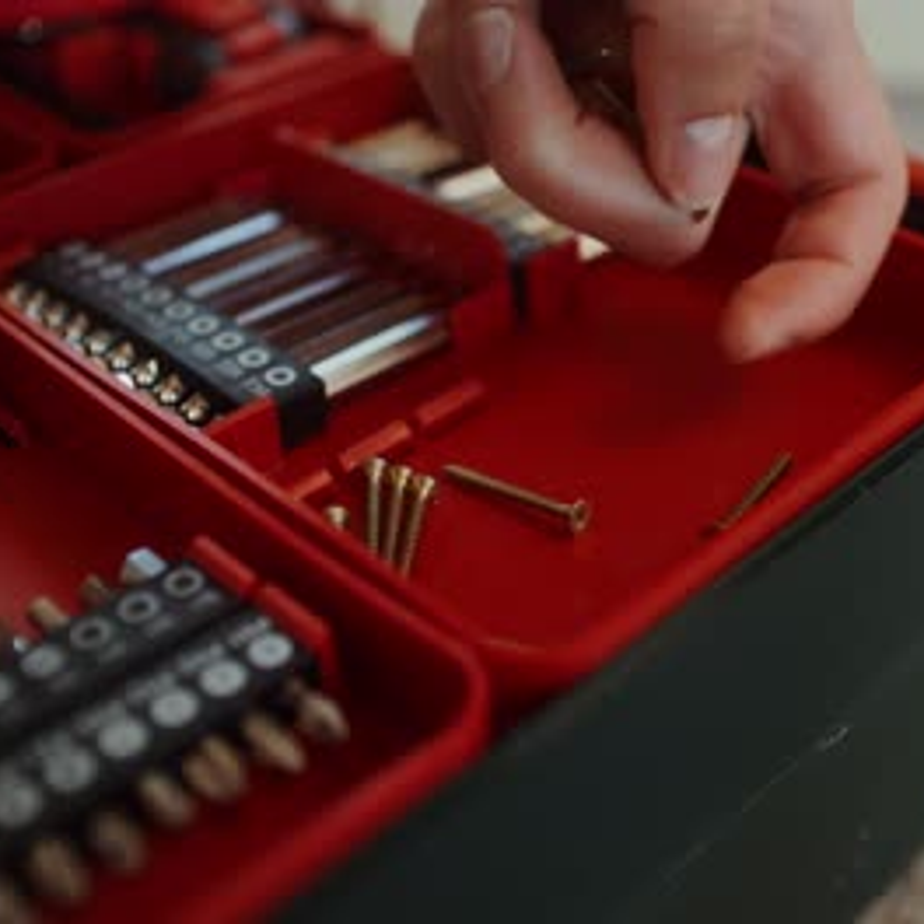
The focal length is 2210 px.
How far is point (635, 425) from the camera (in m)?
0.366
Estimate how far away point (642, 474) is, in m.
0.356
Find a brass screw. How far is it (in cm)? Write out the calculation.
Location: (526, 498)
Edges: (446, 467), (589, 523)
Size in pixels = √((589 − 446)² + (523 − 467)²) = 154 px
Real size ≈ 2.4 cm
Depth = focal length × real size / size in pixels = 2210 × 2.4 / 154 = 34.4 cm
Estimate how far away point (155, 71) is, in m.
0.429
